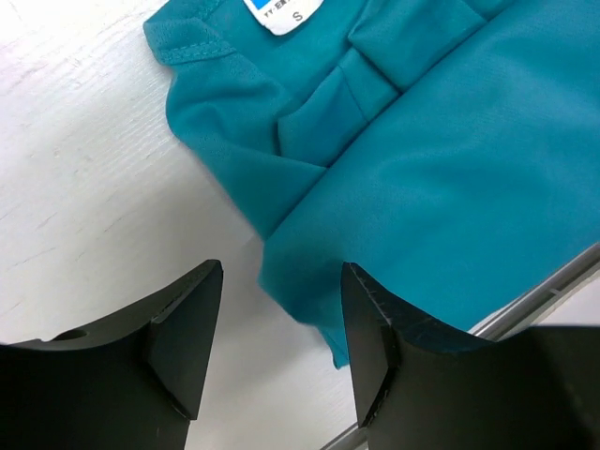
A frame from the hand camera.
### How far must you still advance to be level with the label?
83 mm

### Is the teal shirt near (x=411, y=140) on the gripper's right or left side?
right

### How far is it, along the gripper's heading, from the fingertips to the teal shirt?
55 mm

